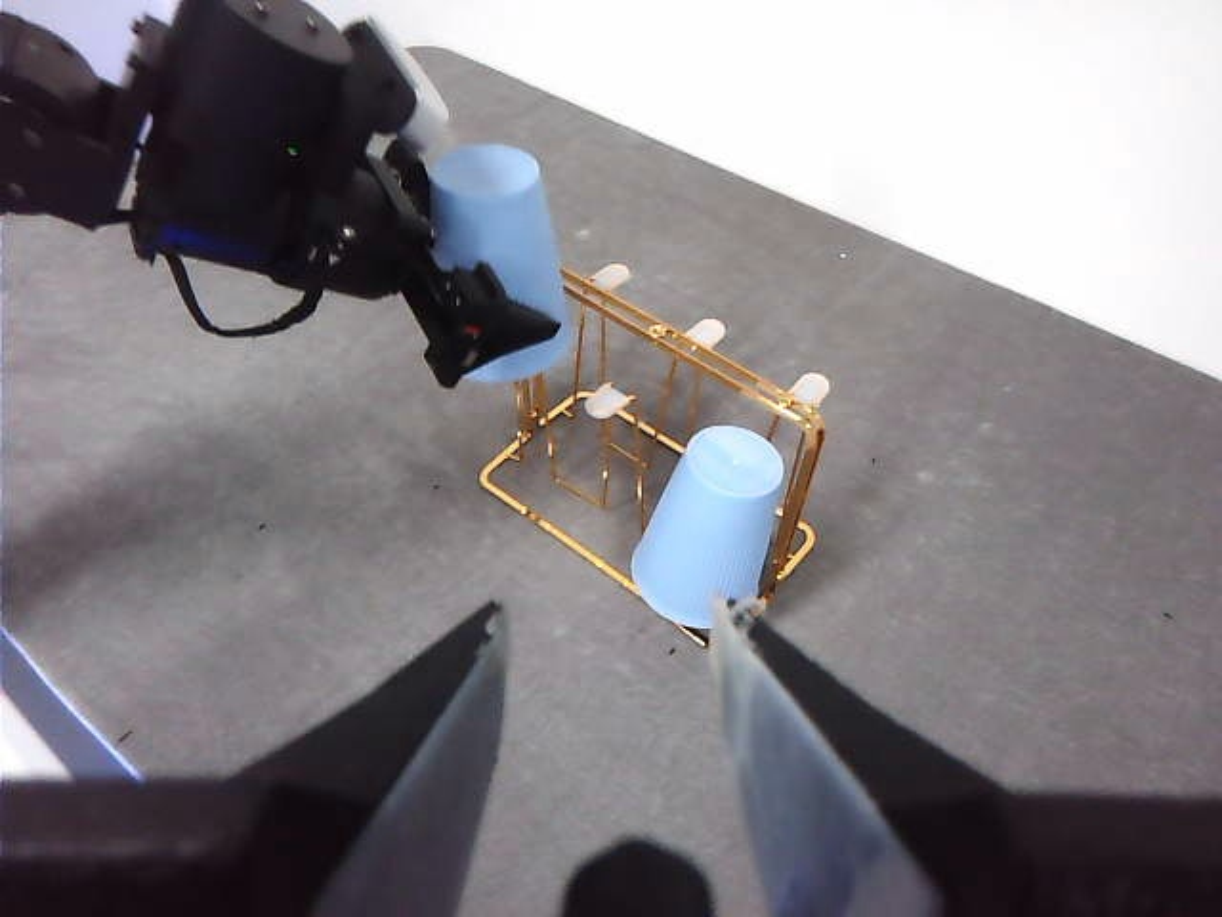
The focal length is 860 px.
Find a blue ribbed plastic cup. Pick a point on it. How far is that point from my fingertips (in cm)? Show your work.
Where the fingertips would meet: pixel (625, 622), depth ≈ 13.4 cm
Blue ribbed plastic cup: pixel (701, 553), depth ≈ 48.3 cm
Ahead = object depth - fingertip depth = 48.3 - 13.4 = 34.9 cm
Right of the fingertips ≈ 4.3 cm
Down from the fingertips ≈ 2.9 cm
Distance = √(ahead² + right² + down²) = √(34.9² + 4.3² + 2.9²) = 35.3 cm
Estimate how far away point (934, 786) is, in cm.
8.1
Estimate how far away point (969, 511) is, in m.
0.65
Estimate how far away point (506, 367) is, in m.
0.48
